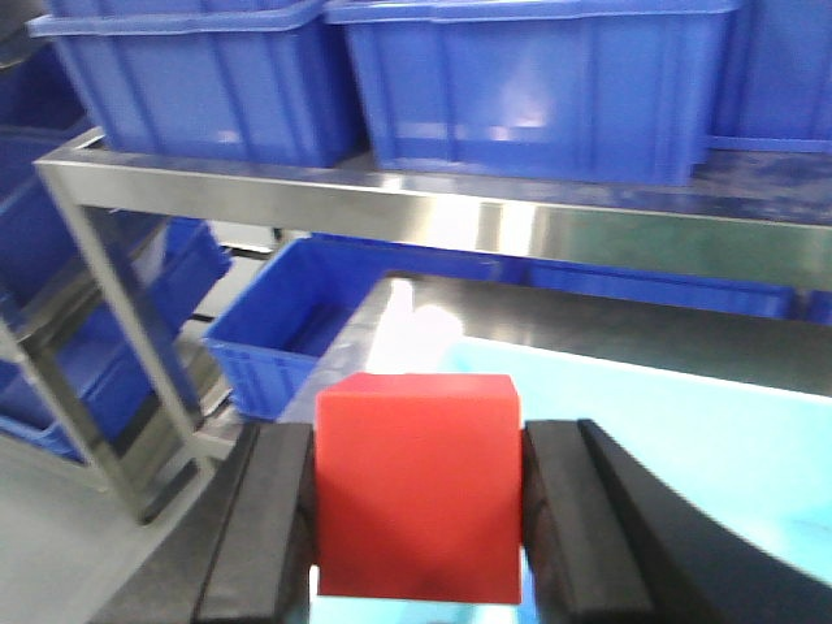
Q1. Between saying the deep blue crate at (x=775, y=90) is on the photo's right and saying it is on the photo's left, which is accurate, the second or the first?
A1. the first

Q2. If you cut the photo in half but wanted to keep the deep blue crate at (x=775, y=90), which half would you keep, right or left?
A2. right

